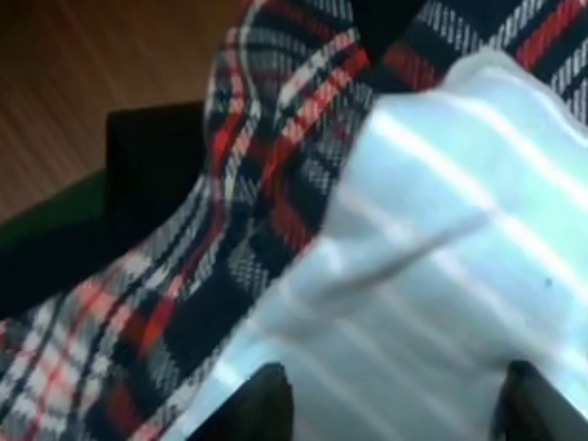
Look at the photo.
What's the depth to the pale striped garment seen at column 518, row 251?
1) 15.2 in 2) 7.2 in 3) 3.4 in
3) 3.4 in
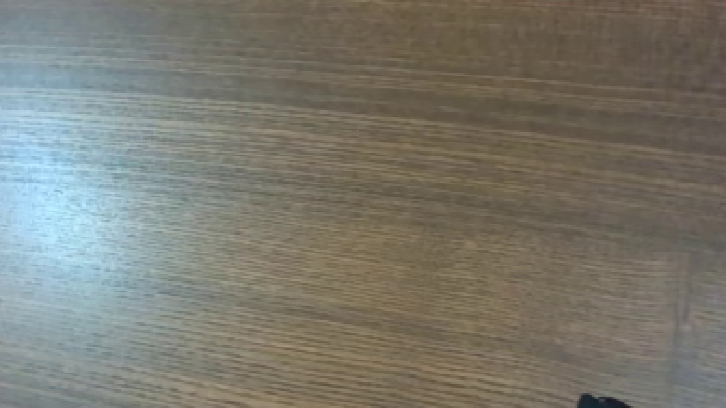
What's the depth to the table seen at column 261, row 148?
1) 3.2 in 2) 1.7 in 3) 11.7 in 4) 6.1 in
3) 11.7 in
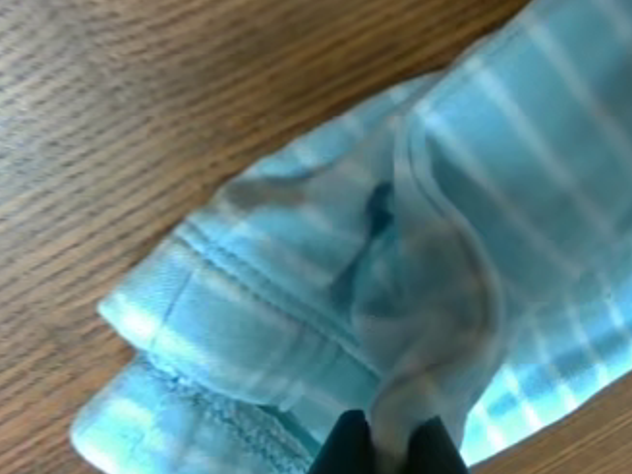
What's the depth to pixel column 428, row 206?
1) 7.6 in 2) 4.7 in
2) 4.7 in
